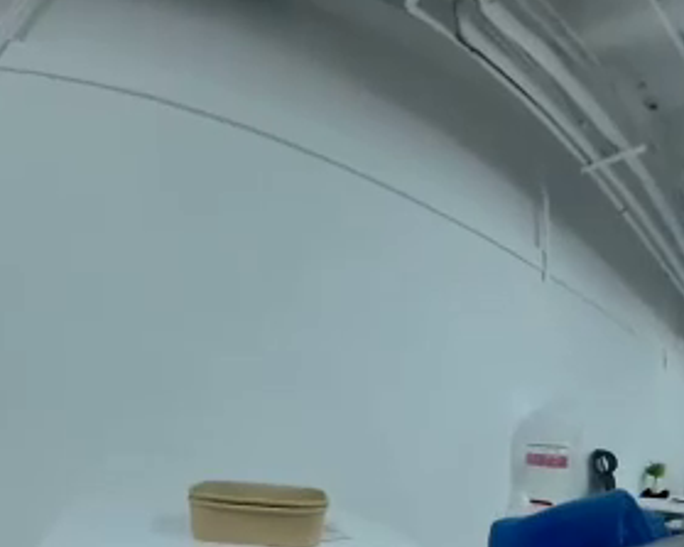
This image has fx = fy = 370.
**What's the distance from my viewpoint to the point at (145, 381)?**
0.95 m

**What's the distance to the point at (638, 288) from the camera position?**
2.91 m

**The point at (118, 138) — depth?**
1.18 m

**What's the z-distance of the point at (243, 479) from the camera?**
0.96 m

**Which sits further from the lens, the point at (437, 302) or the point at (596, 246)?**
The point at (596, 246)

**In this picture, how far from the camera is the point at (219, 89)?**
1.44 m

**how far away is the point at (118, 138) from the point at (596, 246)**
3.04 m

